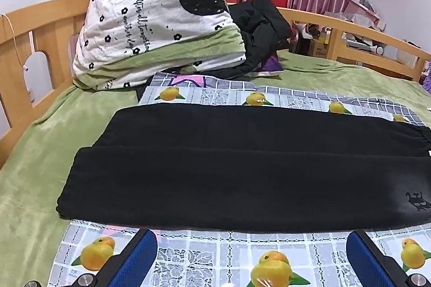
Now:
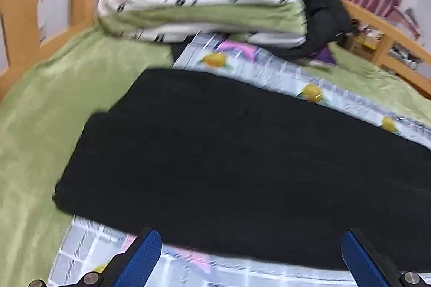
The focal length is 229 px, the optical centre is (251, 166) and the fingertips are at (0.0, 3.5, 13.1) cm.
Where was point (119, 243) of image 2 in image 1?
[102, 230]
